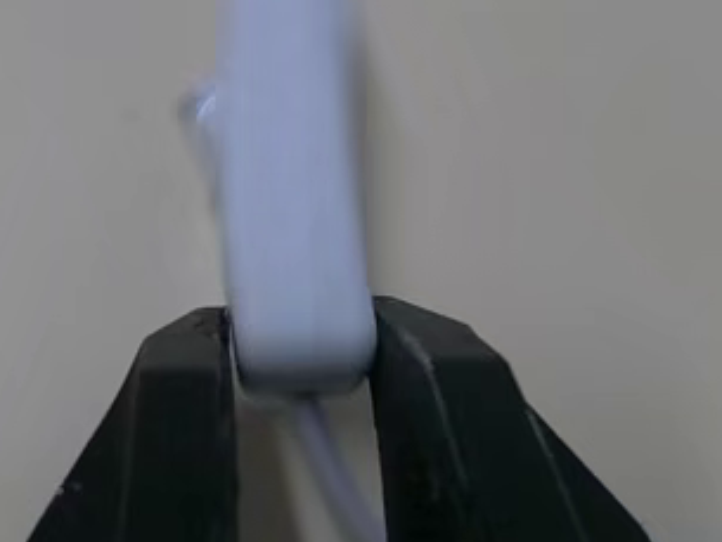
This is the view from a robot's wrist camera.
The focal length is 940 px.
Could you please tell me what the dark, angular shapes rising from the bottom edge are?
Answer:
They are the jaws of a gripper.
Checking: how far is the point at column 221, row 363 from my camera right now? Report lengths in cm. A rough figure will do.
Answer:
8 cm
Quick check: how far is the spot at column 292, row 155 from the point at column 353, row 484? Report lengths in cm. A rough figure will do.
Answer:
4 cm
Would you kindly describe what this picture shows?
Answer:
A blurry white, rounded rectangular object with a pale cord is held between two dark gripper jaws above a plain greyish-beige surface.
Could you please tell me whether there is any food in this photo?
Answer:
No, there's no food.
does the spot at column 292, row 155 sit further than 20 cm away from the lens
Answer:
no
